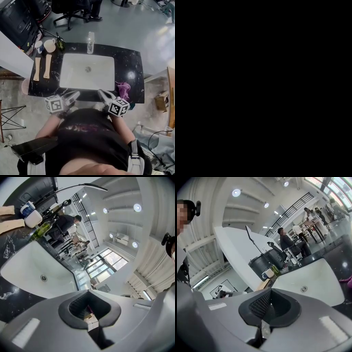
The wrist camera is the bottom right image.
Q: What is the depth value of the spot at [257, 259]? Answer in a sentence.
A: The spot at [257, 259] is at a depth of 1.463 meters.
Q: What distance is the spot at [282, 245] from the camera at? Answer in a sentence.
A: The estimated depth of the spot at [282, 245] from the camera is 1.244 meters.
Q: Which object, the spot at [288, 243] or the spot at [310, 293], has more distance to the camera? Answer in a sentence.
A: Depth comparison of the spot at [288, 243] and the spot at [310, 293]: the farther is the spot at [288, 243].
Q: How far apart, point to point, are the sink located at [315, 276] and the spot at [263, 262]? Answer in a sentence.
A: distance from the sink located at [315, 276] to the spot at [263, 262] is roughly 1.326 meters
